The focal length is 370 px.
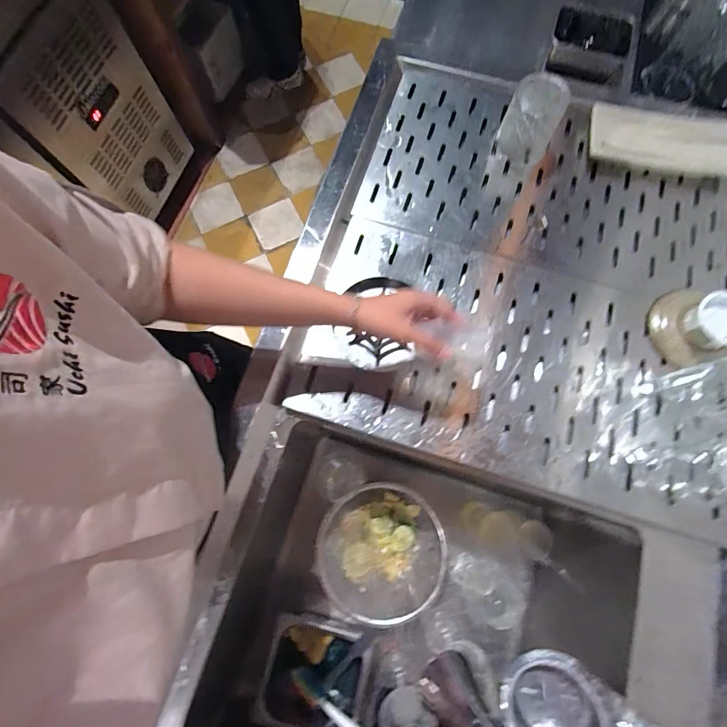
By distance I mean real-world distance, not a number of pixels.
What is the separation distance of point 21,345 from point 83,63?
127.7cm

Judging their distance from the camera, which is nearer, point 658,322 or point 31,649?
point 31,649

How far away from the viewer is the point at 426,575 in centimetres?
70.2

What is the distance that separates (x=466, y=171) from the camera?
2.004 feet

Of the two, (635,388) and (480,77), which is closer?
(635,388)

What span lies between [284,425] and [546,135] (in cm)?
60.3

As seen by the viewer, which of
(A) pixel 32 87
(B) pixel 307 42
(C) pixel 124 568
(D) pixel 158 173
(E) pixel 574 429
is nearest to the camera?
(C) pixel 124 568

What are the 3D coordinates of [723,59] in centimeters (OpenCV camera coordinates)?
(56.5, -47.7, 57.0)

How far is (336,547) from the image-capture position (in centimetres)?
72.8

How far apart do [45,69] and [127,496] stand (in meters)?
1.289

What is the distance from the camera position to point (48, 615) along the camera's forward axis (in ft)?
0.617

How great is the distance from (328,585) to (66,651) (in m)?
0.587

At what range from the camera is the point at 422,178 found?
0.608 meters

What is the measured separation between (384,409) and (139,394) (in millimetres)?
330

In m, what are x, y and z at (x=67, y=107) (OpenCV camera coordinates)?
(-0.808, -0.699, 1.015)

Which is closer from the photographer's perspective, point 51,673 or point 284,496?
point 51,673

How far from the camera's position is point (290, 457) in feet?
2.516

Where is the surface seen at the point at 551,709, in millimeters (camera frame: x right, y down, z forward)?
(253, 465, 492)

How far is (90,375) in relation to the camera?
202 millimetres

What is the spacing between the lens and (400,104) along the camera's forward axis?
0.646m

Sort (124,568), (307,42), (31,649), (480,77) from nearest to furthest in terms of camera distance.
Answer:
(31,649), (124,568), (480,77), (307,42)

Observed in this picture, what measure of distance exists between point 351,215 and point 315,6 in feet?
6.342

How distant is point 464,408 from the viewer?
1.675ft
